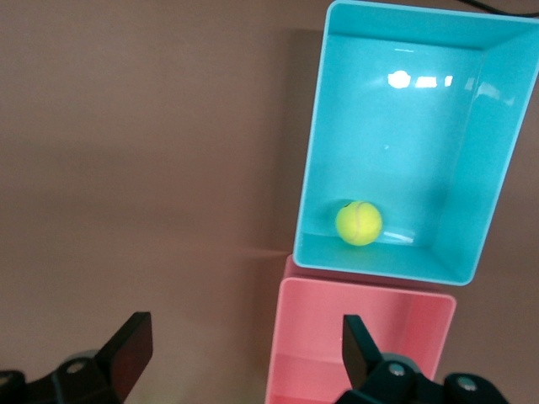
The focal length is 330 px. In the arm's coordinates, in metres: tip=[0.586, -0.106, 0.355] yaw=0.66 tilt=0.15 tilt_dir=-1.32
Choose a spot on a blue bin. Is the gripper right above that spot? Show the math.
Blue bin: at (424, 88)
Where the gripper would land: (275, 184)
Error right in the picture ≈ 0.213 m
Error up in the picture ≈ 0.139 m
Picture right, in the arm's axes = (cos(yaw), sin(yaw)) = (cos(0.66), sin(0.66)) = (0.790, 0.613)
Picture up, in the arm's axes = (-sin(yaw), cos(yaw)) = (-0.613, 0.790)
Move = error right × picture right + error up × picture up = 0.213 × (0.790, 0.613) + 0.139 × (-0.613, 0.790) = (0.083, 0.240) m
Goal = tip + move = (0.586, -0.106) + (0.083, 0.240) = (0.669, 0.134) m
Length of the move = √(0.083² + 0.240²) = 0.254 m
Lined up (within 0.02 m)? 0.254 ≥ 0.02, so no
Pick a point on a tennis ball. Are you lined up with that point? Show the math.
Tennis ball: at (358, 222)
Where the gripper would land: (275, 184)
Error right in the picture ≈ 0.118 m
Error up in the picture ≈ -0.045 m
Picture right, in the arm's axes = (cos(yaw), sin(yaw)) = (cos(0.66), sin(0.66)) = (0.790, 0.613)
Picture up, in the arm's axes = (-sin(yaw), cos(yaw)) = (-0.613, 0.790)
Move = error right × picture right + error up × picture up = 0.118 × (0.790, 0.613) + (-0.045) × (-0.613, 0.790) = (0.121, 0.037) m
Goal = tip + move = (0.586, -0.106) + (0.121, 0.037) = (0.707, -0.069) m
Length of the move = √(0.121² + 0.037²) = 0.127 m
Lined up (within 0.02 m)? 0.127 ≥ 0.02, so no
